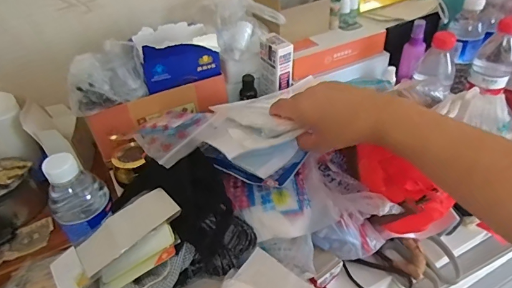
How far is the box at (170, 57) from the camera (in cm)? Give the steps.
Opposite edges: (142, 62), (217, 41)
Actual size ≈ 11.2 cm
Apparent size = √((217 - 142)² + (62 - 41)²) = 78 px
Focal length ≈ 360 px
Depth = focal length · actual size / apparent size = 360 · 11.2 / 78 = 51.7 cm
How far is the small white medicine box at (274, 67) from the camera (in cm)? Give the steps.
Opposite edges: (274, 33), (274, 92)
Actual size ≈ 9.6 cm
Apparent size = 92 - 33 = 59 px
Depth = focal length · actual size / apparent size = 360 · 9.6 / 59 = 58.6 cm
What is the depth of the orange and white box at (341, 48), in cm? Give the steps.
Opposite edges: (293, 61), (390, 25)
Actual size ≈ 18.4 cm
Apparent size = √((390 - 293)² + (61 - 25)²) = 103 px
Depth = focal length · actual size / apparent size = 360 · 18.4 / 103 = 64.3 cm
